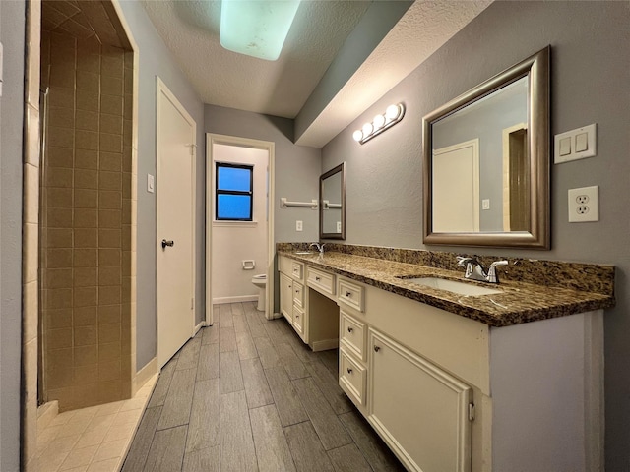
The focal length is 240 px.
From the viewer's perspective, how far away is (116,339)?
1313 millimetres

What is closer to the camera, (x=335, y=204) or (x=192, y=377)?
(x=192, y=377)

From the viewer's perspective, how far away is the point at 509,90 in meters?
1.01

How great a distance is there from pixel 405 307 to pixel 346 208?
1.55 metres

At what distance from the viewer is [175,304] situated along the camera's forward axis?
1.91m

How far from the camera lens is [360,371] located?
3.87 feet

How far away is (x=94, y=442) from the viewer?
3.53 feet

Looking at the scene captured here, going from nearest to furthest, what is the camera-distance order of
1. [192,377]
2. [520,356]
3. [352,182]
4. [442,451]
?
[520,356], [442,451], [192,377], [352,182]

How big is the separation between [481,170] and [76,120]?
2.08m

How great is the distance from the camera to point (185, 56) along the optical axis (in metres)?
1.83

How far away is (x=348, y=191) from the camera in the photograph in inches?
90.0

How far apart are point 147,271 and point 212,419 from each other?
0.94 metres

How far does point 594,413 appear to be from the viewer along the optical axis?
753 millimetres

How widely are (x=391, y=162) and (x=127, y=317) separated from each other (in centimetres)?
192

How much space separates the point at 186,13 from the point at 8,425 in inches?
78.8

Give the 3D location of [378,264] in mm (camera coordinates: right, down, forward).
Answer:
(428, 189, 1607)

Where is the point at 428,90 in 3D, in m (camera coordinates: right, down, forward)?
(0.68, -0.87, 1.43)

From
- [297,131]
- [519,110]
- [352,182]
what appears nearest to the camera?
[519,110]

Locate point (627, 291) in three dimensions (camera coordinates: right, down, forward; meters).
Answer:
(0.94, 0.17, 0.71)

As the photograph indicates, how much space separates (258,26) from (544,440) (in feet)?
7.05

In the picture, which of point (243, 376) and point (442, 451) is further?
point (243, 376)

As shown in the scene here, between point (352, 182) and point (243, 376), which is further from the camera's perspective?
point (352, 182)

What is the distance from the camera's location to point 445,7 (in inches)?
41.8
